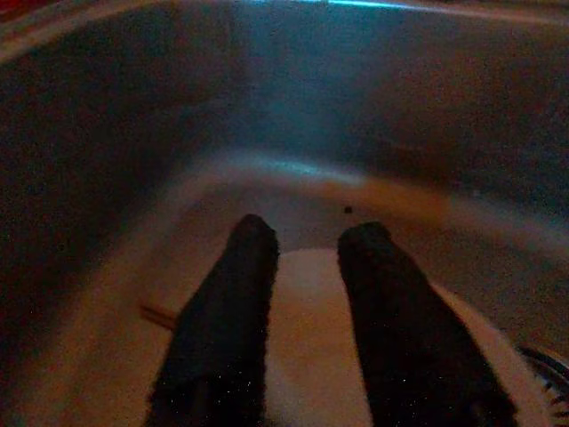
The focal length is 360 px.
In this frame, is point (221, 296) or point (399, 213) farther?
point (399, 213)

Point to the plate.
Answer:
[307,302]

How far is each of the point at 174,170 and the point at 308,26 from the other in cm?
16.1

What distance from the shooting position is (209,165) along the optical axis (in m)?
0.324

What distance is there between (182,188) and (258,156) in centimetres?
7.4

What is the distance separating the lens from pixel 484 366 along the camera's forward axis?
5.7 centimetres

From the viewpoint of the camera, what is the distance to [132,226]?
293 millimetres

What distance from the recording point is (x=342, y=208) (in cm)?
32.2

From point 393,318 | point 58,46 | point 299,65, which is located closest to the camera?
point 393,318

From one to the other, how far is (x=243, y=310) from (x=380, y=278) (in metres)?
0.029

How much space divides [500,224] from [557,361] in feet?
0.348

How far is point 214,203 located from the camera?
1.052ft

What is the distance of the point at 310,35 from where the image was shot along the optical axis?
0.854 feet

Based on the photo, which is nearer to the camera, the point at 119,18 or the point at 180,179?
the point at 119,18

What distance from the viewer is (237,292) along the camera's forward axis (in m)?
0.066

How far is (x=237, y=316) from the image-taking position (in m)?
0.061

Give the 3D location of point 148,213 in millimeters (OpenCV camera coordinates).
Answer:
(-116, 5, 301)

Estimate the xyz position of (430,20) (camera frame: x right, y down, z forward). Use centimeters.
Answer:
(9.8, -12.5, 23.6)
